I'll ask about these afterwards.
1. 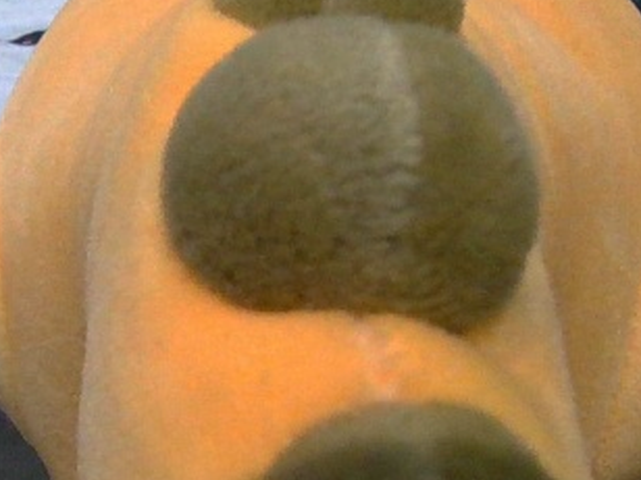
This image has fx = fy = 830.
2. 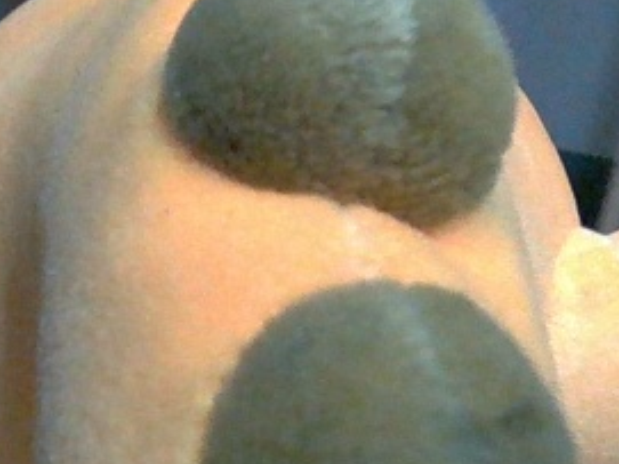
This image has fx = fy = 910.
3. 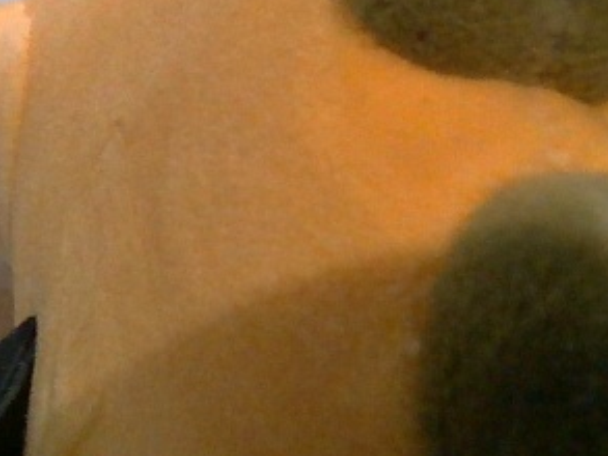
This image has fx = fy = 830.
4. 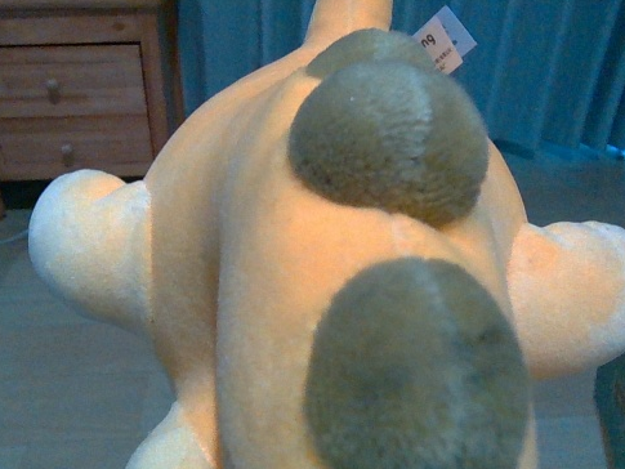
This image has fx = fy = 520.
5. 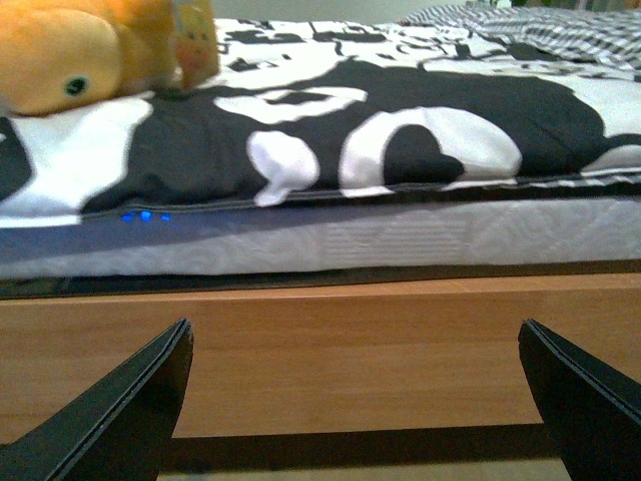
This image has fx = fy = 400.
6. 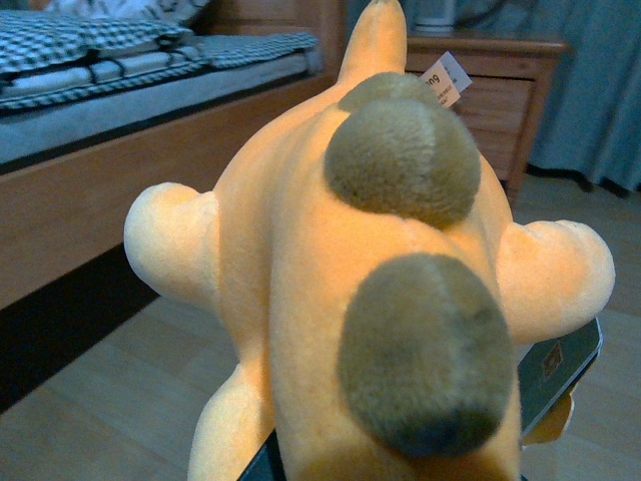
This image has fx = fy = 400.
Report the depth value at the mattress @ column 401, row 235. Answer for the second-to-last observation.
~11.0 inches
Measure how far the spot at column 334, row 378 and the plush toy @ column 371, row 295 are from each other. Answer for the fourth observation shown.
~0.4 inches
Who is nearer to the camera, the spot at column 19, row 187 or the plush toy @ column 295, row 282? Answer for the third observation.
The plush toy @ column 295, row 282
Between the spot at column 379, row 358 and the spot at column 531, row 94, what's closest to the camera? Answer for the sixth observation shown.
The spot at column 379, row 358
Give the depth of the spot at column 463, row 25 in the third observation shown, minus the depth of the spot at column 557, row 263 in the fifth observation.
-9.2 inches
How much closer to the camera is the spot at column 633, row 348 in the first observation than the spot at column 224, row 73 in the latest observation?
26.8 inches
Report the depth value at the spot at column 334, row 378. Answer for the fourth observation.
~2.1 inches
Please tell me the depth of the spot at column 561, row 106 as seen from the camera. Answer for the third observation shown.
~2.6 inches
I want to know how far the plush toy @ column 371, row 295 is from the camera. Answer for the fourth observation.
~2.2 inches
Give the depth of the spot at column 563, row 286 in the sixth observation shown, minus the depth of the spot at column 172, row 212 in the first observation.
2.2 inches
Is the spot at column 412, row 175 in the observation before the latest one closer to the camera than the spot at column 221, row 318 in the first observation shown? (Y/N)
N
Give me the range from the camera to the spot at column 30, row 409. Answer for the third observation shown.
~3.2 inches
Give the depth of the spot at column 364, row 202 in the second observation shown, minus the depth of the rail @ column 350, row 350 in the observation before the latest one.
-9.7 inches
